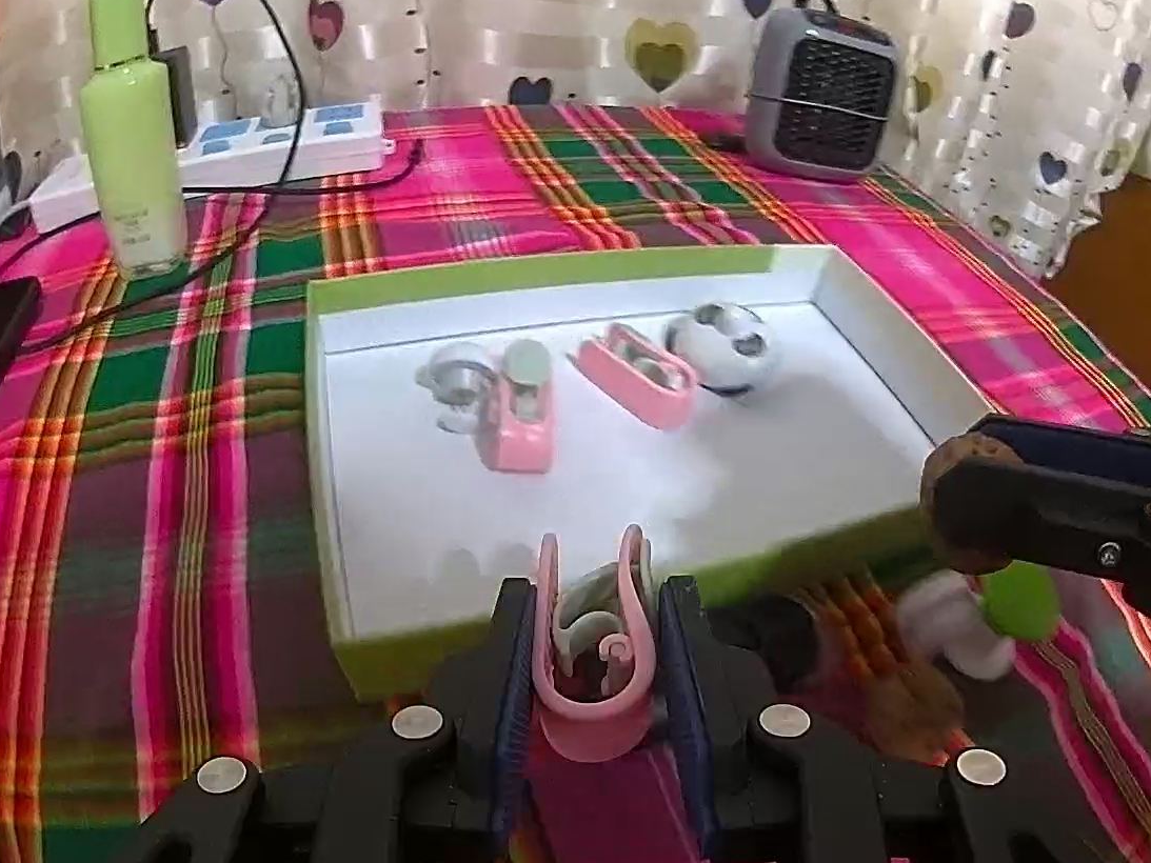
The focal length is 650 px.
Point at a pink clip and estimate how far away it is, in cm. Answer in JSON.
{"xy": [622, 361], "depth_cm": 23.7}
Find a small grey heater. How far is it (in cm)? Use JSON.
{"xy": [820, 95], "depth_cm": 40.7}
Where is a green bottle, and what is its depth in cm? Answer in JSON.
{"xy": [124, 100], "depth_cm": 20.7}
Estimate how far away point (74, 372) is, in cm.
21.6
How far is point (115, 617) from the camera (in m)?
0.152
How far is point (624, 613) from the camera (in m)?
0.111
